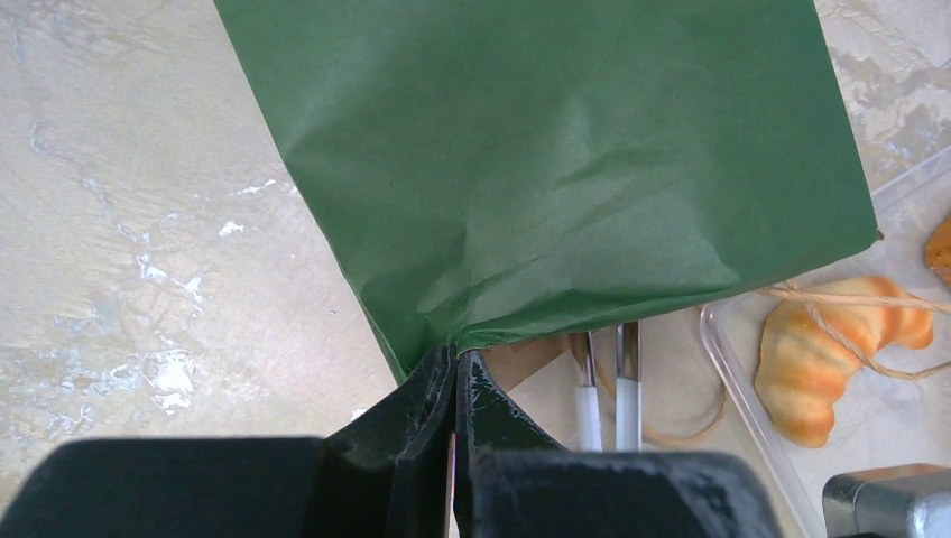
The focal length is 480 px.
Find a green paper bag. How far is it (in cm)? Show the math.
Location: (572, 163)
Edge pixels: (301, 192), (828, 57)
Size in the image = sqrt((828 - 301)**2 + (192 - 57)**2) = 544 px
Actual size ~ 24.4 cm
Distance from the camera = focal length * actual size / size in the image = 480 * 24.4 / 544 = 21.5 cm
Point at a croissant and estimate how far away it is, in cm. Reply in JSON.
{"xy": [806, 364], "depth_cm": 27.0}
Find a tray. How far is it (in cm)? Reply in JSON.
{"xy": [893, 414], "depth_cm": 31.4}
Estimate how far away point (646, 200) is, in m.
0.20
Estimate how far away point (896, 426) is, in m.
0.32
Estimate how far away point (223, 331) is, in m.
0.27
